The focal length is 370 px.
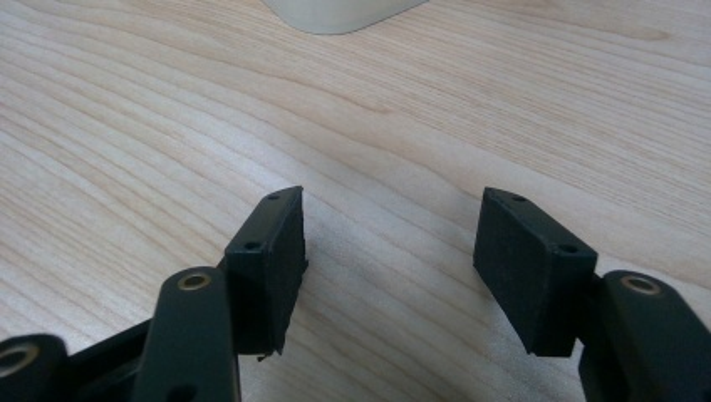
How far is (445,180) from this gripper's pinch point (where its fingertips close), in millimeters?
28

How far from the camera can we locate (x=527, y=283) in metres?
0.072

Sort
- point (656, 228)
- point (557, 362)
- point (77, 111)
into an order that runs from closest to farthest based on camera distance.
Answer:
point (557, 362) < point (656, 228) < point (77, 111)

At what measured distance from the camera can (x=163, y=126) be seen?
0.132 metres

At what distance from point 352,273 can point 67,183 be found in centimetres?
10.0

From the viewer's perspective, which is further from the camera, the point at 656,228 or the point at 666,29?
the point at 666,29

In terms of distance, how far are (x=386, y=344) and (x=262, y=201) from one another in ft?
0.163

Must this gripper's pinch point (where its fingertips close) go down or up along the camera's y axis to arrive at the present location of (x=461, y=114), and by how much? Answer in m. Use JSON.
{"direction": "up", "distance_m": 0.040}

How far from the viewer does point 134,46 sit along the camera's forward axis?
0.153m

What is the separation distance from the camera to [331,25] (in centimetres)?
15.1

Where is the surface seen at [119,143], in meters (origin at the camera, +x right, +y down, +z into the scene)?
(-0.083, -0.021, 0.128)

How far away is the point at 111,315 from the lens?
3.95 inches

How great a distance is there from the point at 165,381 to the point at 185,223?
0.076 meters

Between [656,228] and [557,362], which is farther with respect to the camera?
[656,228]

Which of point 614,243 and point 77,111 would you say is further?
point 77,111

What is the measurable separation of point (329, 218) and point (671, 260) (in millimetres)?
103

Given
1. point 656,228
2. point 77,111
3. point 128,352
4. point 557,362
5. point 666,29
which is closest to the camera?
point 128,352

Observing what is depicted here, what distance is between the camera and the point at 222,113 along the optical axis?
0.135 meters

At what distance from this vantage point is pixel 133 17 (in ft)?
0.529

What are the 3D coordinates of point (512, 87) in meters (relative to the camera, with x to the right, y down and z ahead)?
(0.061, -0.044, 0.140)

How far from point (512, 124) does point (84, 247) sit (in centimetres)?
14.7

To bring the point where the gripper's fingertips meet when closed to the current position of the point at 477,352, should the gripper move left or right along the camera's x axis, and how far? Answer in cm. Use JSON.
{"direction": "right", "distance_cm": 2.3}

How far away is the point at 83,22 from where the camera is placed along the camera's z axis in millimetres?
160

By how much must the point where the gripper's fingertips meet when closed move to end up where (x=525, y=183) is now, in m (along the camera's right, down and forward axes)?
(0.048, -0.014, 0.008)

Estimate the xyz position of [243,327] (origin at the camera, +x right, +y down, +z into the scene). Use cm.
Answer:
(-2.1, 2.4, 6.9)

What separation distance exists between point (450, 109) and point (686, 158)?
82mm

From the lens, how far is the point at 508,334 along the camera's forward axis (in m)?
0.098
